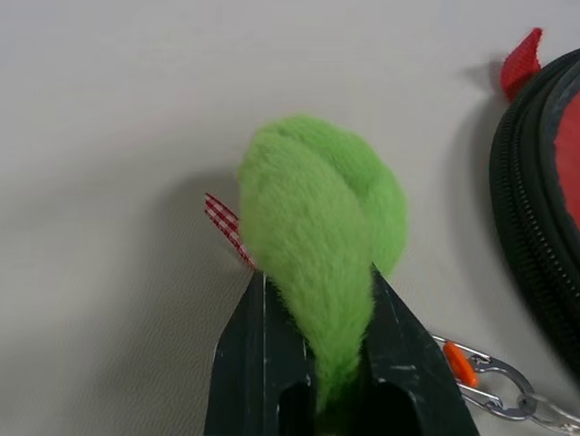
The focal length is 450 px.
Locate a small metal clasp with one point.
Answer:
(492, 376)

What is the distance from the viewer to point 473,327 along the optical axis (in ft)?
0.394

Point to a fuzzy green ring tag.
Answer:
[322, 219]

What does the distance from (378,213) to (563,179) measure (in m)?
0.085

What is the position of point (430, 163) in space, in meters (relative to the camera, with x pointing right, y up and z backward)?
(0.047, 0.018, -0.150)

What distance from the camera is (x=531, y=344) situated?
0.396 feet

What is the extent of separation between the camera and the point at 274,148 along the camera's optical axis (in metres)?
0.086

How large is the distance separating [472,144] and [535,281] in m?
0.055

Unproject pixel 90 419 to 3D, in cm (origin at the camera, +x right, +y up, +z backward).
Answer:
(-4.2, -4.2, -8.9)

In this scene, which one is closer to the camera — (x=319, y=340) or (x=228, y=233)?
(x=319, y=340)

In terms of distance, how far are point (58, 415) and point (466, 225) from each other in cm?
12.1

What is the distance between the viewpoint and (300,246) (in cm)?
6.8

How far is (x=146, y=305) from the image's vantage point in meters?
0.105

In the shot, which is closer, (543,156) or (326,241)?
(326,241)

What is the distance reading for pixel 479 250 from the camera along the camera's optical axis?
0.442ft

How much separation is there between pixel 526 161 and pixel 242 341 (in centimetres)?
11.5

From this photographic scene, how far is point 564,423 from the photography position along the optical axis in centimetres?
10.8

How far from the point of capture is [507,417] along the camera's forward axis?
10.7cm
